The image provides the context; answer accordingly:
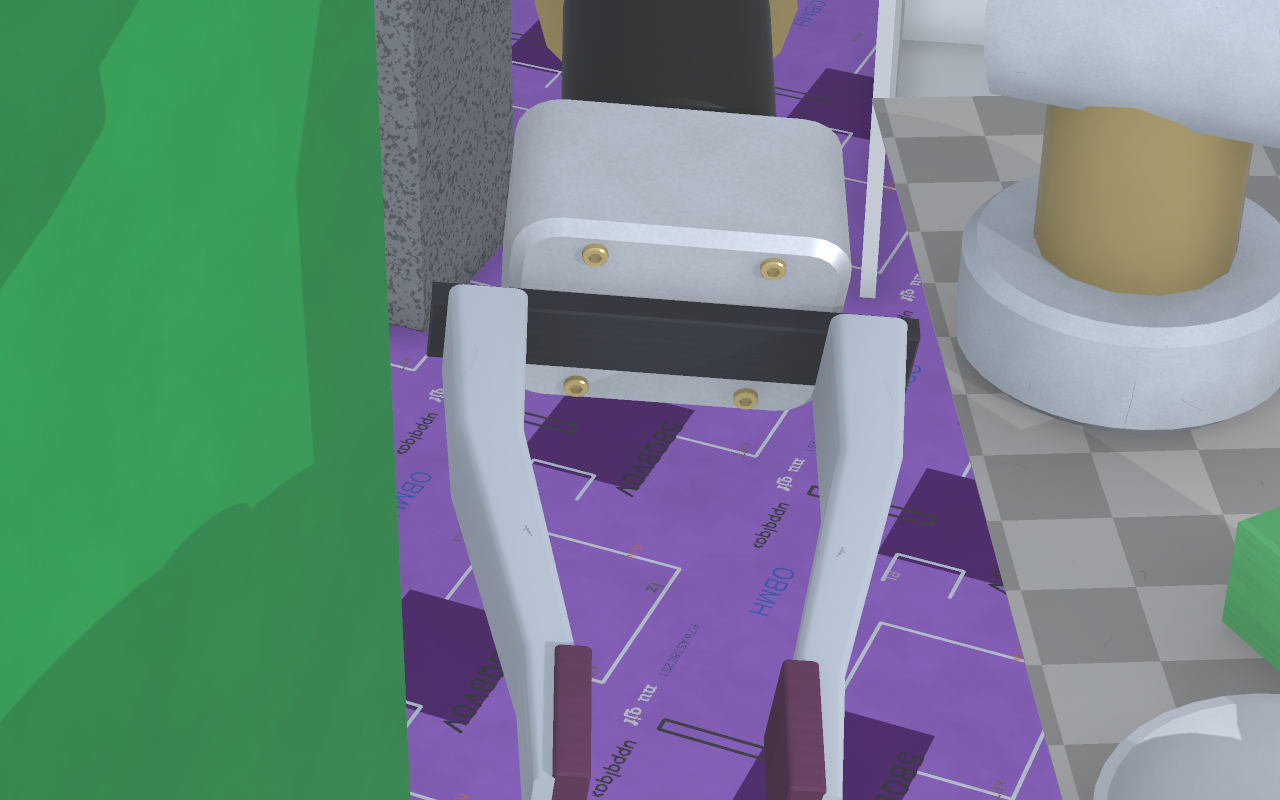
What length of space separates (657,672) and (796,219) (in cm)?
158.3

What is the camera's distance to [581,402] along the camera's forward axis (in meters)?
2.394

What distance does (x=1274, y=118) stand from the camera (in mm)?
725

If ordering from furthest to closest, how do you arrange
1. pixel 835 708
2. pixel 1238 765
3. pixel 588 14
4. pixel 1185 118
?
pixel 1185 118
pixel 1238 765
pixel 588 14
pixel 835 708

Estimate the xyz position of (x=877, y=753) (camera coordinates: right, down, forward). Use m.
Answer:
(0.171, 0.255, 2.029)

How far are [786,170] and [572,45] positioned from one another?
0.221ft

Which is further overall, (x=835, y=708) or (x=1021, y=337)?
(x=1021, y=337)

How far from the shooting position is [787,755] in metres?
0.468

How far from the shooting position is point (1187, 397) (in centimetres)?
77.2

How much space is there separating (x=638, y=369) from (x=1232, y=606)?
22.5cm

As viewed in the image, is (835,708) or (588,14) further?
(588,14)

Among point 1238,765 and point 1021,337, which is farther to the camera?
point 1021,337

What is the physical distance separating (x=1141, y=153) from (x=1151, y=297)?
0.146ft

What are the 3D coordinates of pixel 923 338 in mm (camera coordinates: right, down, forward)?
(250, -54, 2483)

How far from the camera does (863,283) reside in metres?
2.524

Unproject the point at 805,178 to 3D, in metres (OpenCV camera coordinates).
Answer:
(0.032, -0.043, 0.544)

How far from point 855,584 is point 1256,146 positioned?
46.8cm

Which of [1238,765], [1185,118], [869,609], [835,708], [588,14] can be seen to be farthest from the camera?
[869,609]

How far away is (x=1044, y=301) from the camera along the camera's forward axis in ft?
2.535

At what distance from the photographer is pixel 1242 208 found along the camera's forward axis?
2.577 feet

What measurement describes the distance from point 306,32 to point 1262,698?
14.84 inches

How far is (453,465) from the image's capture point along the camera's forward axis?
519 millimetres

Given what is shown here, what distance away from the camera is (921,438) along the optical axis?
7.731 feet
